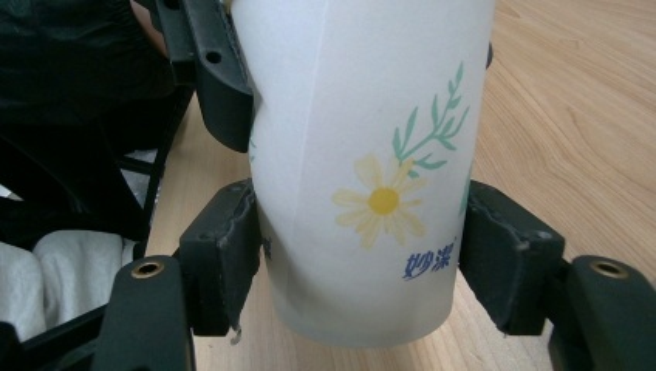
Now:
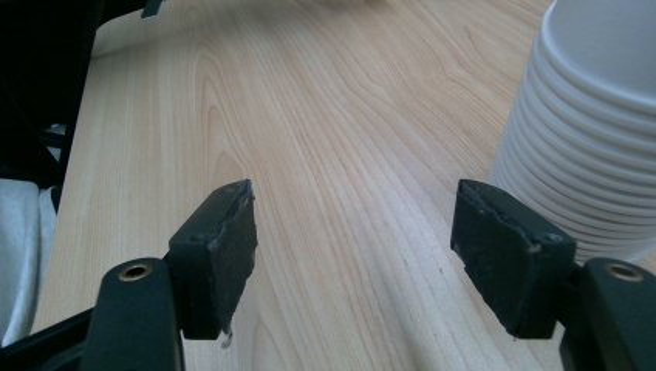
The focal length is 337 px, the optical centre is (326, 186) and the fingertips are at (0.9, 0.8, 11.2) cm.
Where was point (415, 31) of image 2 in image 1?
[507, 110]
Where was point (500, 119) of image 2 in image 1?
[623, 236]
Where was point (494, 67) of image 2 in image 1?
[609, 162]
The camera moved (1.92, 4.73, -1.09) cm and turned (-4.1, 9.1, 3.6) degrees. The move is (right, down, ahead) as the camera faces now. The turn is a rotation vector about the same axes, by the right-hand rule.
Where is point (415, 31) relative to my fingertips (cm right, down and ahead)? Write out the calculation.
Match in image 1: (507, 110)
Lens distortion: small
With the camera's turn undone = (507, 110) rotated by (4.1, -9.1, -3.6) degrees = (440, 81)
Shift in y = 81 - 31 = 50 px
Pixels from centre = 81 - 186 = -105 px
Depth = (focal length * move down - pixels from centre * move ahead) / shift = (337 * 4.73 - (-105) * (-1.09)) / 50 = (1594.01 - 114.45) / 50 = 1479.56 / 50 = 29.6 cm
Right of the camera = (x - centre x) * depth / focal length = (415 - 326) * 29.6 / 337 = 7.8 cm
Down from the camera = (y - centre y) * depth / focal length = (31 - 186) * 29.6 / 337 = -13.6 cm
Offset = (right, down, depth) - fingertips = (7.8, -13.6, 29.6) - (0.9, 0.8, 11.2) = (6.9, -14.4, 18.4) cm
If I closed now, would that point be between the fingertips? no
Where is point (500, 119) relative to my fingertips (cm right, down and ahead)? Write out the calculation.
Match in image 1: (623, 236)
Lens distortion: small
With the camera's turn undone = (623, 236) rotated by (4.1, -9.1, -3.6) degrees = (539, 192)
Shift in y = 192 - 119 = 73 px
Pixels from centre = 192 - 186 = 6 px
Depth = (focal length * move down - pixels from centre * move ahead) / shift = (337 * 4.73 - 6 * (-1.09)) / 73 = (1594.01 - (-6.54)) / 73 = 1600.55 / 73 = 21.9 cm
Right of the camera = (x - centre x) * depth / focal length = (500 - 326) * 21.9 / 337 = 11.3 cm
Down from the camera = (y - centre y) * depth / focal length = (119 - 186) * 21.9 / 337 = -4.4 cm
Offset = (right, down, depth) - fingertips = (11.3, -4.4, 21.9) - (0.9, 0.8, 11.2) = (10.4, -5.2, 10.7) cm
If I closed now, would that point be between the fingertips? no
